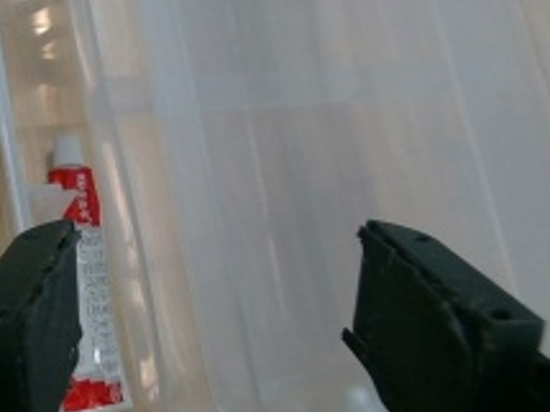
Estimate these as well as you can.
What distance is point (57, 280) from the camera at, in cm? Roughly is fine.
I'd say 8 cm.
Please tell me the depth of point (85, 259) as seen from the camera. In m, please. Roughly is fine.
It's about 0.25 m away.
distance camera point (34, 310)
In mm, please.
I'd estimate 69 mm.
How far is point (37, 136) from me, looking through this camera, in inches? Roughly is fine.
It's 11 in away.
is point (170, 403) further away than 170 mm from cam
yes
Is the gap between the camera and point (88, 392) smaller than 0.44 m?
yes
